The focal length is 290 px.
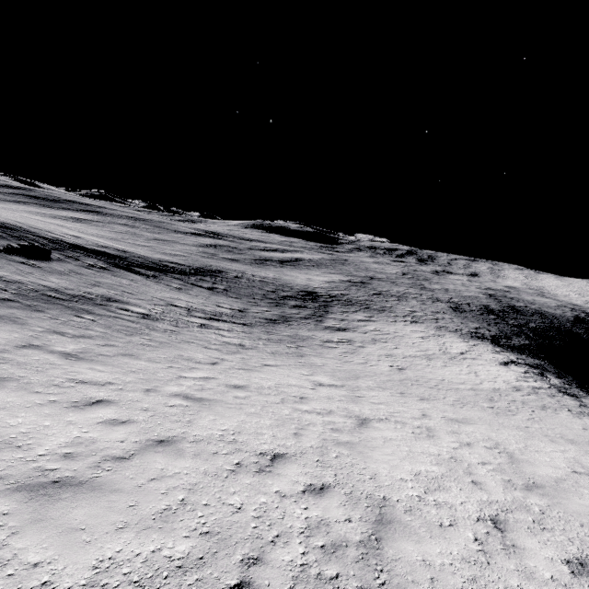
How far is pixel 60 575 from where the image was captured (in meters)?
2.86

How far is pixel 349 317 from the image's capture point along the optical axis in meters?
31.4

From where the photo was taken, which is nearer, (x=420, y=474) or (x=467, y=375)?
(x=420, y=474)

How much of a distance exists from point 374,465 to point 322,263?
67247 millimetres

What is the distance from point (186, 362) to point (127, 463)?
22.0ft

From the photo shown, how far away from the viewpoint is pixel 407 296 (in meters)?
49.9

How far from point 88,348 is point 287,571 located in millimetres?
9549

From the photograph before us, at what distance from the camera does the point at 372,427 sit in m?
8.87

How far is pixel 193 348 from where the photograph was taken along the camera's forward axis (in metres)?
13.6

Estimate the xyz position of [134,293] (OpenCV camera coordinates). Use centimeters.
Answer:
(-1149, -10, 2119)

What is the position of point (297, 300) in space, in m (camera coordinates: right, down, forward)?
(0.38, 0.71, 34.91)

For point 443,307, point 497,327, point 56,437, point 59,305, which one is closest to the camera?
point 56,437

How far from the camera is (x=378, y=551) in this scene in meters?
4.13

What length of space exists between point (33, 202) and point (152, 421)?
326 ft

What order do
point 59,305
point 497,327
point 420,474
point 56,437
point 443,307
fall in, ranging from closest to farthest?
point 56,437
point 420,474
point 59,305
point 497,327
point 443,307

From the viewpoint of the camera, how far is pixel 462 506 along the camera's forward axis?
5.60 metres

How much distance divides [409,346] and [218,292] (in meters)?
18.6

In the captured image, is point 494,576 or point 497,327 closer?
point 494,576

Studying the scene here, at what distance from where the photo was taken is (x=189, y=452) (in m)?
5.45

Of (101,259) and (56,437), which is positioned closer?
(56,437)

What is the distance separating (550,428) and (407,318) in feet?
78.7

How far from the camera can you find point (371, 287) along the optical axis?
53.8m

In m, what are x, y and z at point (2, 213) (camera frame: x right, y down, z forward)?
(-29.69, -8.18, 29.92)
